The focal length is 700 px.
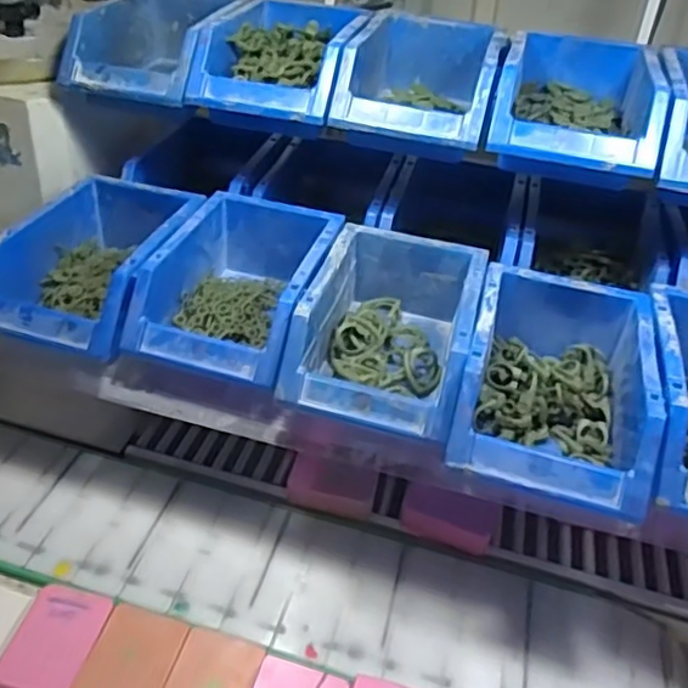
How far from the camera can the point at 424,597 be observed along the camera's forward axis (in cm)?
52.2

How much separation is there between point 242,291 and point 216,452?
14.5cm

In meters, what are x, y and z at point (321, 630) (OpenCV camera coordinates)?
(-0.017, 0.195, 0.497)

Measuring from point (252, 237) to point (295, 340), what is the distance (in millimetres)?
174

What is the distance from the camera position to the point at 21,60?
2.046 ft

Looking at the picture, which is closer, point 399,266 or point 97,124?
point 399,266

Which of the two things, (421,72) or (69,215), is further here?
(421,72)

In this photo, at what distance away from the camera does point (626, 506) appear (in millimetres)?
434

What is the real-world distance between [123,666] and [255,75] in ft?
1.51

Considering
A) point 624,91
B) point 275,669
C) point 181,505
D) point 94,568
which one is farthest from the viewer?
point 624,91

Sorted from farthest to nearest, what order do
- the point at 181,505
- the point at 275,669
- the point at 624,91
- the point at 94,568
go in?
1. the point at 624,91
2. the point at 181,505
3. the point at 94,568
4. the point at 275,669

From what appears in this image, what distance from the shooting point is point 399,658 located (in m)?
0.48

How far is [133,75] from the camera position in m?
0.58

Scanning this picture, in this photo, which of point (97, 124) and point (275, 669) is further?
point (97, 124)

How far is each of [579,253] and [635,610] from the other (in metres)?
0.30

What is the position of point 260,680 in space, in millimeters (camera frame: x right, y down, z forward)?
(-51, 202, 439)

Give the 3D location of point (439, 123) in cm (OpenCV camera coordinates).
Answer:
(7.4, -17.4, 53.4)

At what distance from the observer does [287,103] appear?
1.813 ft

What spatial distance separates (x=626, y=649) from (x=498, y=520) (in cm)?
12.4

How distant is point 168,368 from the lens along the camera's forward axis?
1.762ft

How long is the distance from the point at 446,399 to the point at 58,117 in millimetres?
447

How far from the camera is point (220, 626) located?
1.612 ft

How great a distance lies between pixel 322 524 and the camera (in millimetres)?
563
